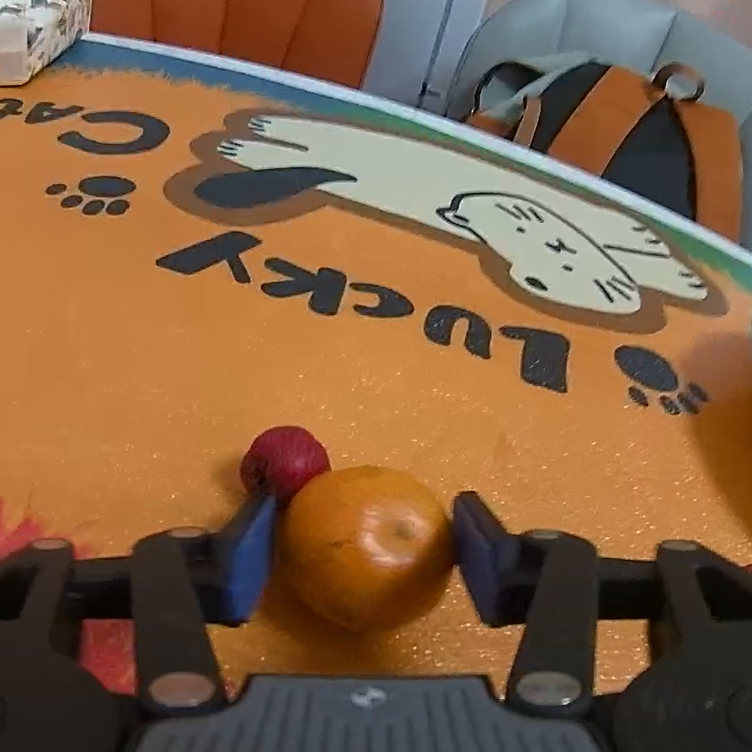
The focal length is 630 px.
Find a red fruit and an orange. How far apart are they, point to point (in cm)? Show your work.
Red fruit: pixel (280, 458), depth ~ 15.7 cm
Orange: pixel (365, 538), depth ~ 13.2 cm
Offset in the image plane ~ 2.5 cm
Depth offset = 15.7 - 13.2 = 2.5 cm
Distance = sqrt(offset in the image plane**2 + depth offset**2) = sqrt(2.5**2 + 2.5**2) = 3.5 cm
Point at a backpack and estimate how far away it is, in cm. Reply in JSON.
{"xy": [604, 120], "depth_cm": 65.1}
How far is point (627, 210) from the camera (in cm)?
42.9
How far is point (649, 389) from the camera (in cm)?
26.7
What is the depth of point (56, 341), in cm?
20.4
